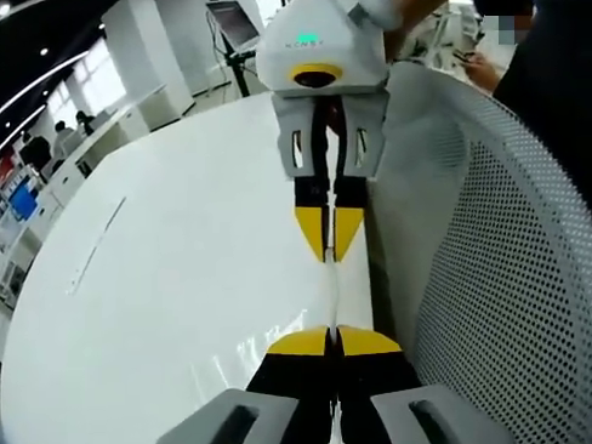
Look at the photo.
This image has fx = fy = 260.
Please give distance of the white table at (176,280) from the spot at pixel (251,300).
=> 12.7 cm
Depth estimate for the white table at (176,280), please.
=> 32.3 cm
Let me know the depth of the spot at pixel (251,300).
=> 27.1 cm
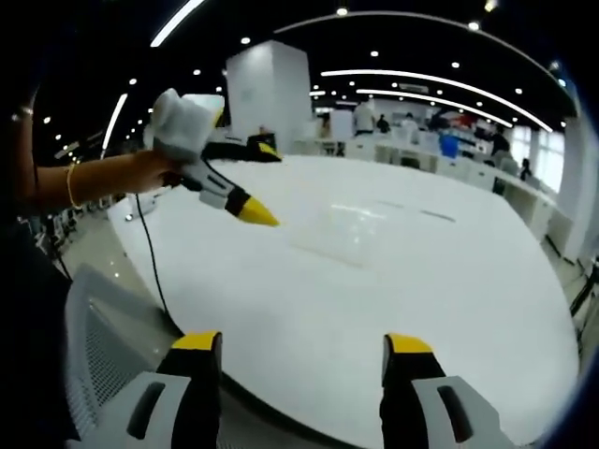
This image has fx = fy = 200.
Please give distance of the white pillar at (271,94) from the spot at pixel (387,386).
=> 305.3 cm
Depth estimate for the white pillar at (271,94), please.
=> 220.8 cm
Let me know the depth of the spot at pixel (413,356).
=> 7.2 cm
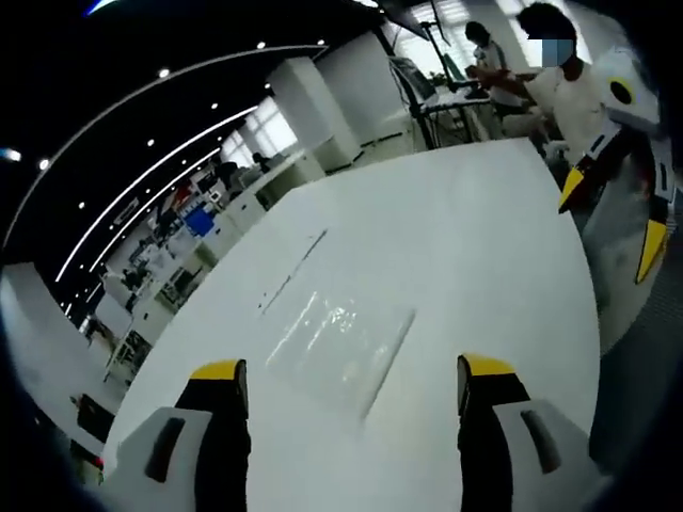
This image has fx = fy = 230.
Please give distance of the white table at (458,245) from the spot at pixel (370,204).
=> 31.5 cm
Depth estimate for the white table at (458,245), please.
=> 34.2 cm
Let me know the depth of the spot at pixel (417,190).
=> 54.6 cm
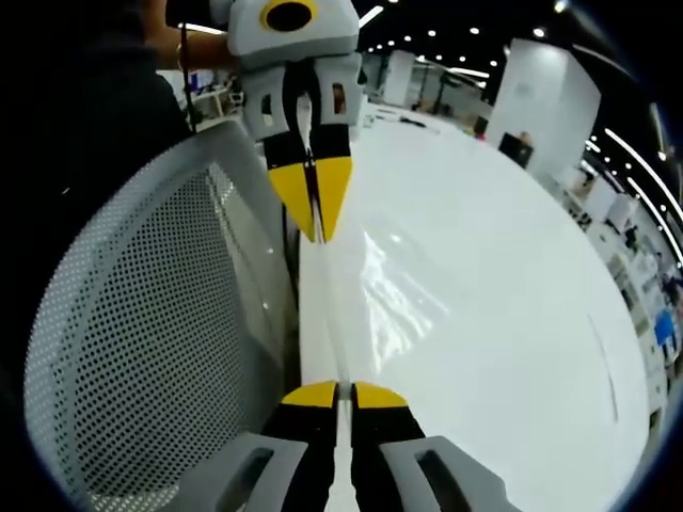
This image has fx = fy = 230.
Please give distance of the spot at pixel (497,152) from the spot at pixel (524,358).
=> 140.9 cm
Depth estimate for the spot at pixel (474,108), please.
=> 312.6 cm
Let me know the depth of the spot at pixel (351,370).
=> 18.4 cm
